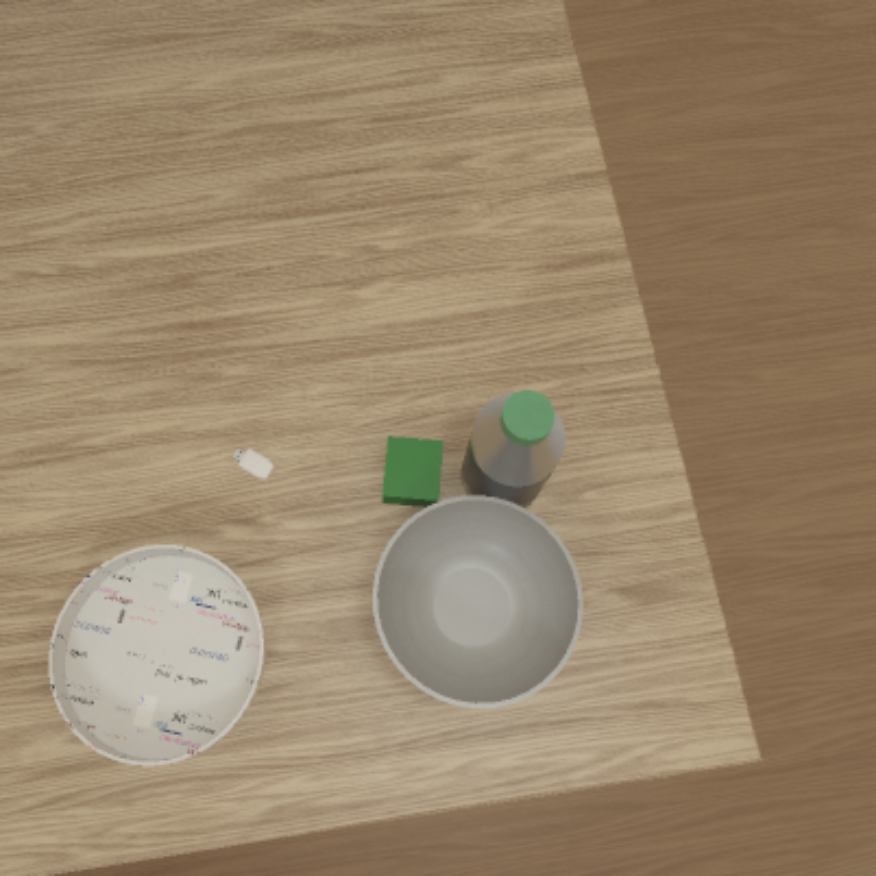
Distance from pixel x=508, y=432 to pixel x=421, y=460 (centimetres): 11.8
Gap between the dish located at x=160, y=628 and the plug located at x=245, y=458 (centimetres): 6.5
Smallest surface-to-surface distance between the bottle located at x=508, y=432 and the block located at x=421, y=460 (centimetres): 1.5
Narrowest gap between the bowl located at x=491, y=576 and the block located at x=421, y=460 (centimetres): 1.2
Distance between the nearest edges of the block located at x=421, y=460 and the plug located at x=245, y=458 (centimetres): 7.7
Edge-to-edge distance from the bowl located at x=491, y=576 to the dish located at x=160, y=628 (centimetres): 7.3
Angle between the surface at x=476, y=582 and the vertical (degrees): 90
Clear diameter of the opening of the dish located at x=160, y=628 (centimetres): 13.1
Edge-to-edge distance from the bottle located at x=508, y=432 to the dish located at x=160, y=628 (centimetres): 16.1
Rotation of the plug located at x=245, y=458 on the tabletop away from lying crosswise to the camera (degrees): 29
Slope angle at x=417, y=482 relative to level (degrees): 0
